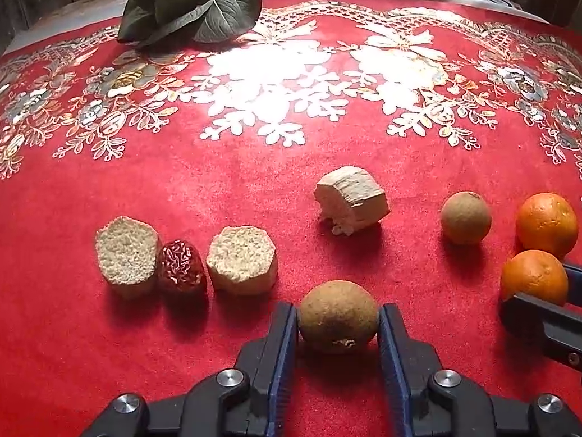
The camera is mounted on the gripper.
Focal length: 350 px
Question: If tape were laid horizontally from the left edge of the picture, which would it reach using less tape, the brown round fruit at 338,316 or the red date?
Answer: The red date

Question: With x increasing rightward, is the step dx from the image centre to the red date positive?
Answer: No

